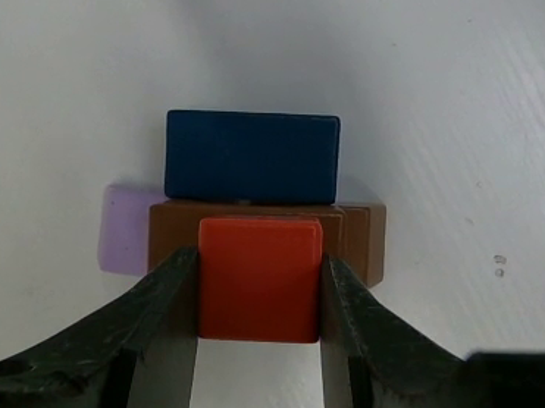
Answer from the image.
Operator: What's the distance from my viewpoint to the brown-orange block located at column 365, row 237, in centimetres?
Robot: Estimated at 19.9 cm.
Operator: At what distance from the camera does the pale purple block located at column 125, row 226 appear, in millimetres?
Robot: Around 206 mm.
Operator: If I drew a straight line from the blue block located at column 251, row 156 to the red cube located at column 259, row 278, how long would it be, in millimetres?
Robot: The distance is about 66 mm.
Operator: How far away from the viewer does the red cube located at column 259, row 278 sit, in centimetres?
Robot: Around 13.9 cm.
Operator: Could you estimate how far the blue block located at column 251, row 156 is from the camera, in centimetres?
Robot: 19.6 cm, roughly.
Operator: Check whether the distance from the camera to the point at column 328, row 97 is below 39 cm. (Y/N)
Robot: Y.
